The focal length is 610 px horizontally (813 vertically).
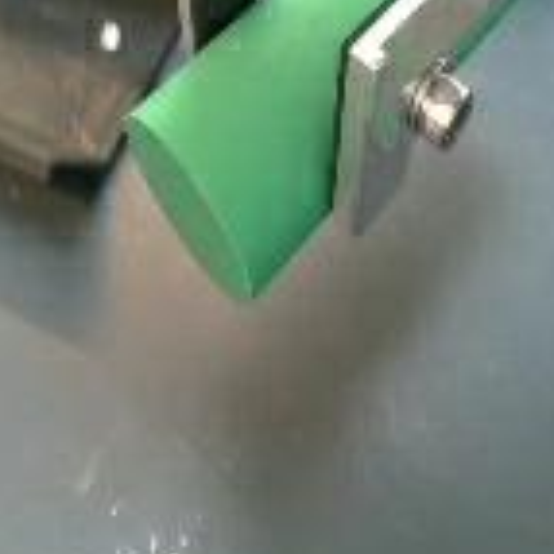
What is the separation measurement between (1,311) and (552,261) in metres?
0.215

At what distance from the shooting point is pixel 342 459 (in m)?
0.210

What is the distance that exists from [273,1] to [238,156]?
0.114 ft

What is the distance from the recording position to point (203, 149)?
123 mm

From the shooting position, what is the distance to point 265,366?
22.2cm

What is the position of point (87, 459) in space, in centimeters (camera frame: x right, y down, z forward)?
(-6.5, 4.7, 20.8)

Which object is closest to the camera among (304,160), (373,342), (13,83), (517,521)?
(304,160)

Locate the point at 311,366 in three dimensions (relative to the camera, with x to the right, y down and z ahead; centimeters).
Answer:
(1.3, 2.4, 22.3)

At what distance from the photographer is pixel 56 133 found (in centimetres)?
25.3

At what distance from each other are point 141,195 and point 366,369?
0.106m

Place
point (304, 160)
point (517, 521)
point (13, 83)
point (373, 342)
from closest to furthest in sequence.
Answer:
1. point (304, 160)
2. point (517, 521)
3. point (373, 342)
4. point (13, 83)

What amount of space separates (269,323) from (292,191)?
4.05 inches

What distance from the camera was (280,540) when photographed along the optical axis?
20.0 cm

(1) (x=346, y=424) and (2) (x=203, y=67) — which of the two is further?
(1) (x=346, y=424)

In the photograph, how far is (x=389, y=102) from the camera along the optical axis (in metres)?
0.110

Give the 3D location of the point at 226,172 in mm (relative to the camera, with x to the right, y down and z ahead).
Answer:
(-10, -16, 123)

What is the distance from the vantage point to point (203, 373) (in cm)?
22.1

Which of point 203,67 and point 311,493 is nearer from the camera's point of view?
point 203,67

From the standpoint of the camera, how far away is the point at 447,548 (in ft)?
0.654

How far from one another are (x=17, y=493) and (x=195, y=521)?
61 mm

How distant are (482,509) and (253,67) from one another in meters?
0.138

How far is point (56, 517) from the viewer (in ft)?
0.659

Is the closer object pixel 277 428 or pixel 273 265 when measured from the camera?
pixel 273 265
